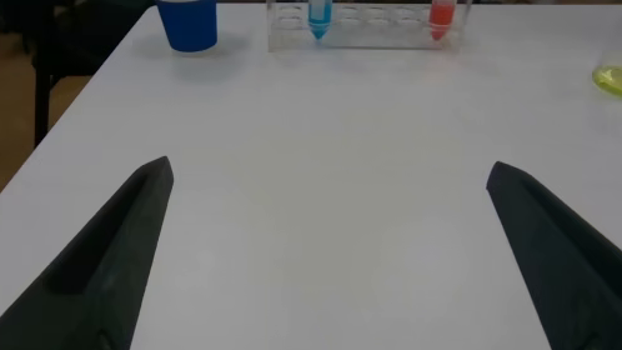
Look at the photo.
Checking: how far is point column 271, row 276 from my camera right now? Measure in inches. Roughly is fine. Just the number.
10
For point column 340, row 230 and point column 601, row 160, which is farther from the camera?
point column 601, row 160
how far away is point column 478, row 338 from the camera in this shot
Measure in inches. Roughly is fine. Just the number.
9
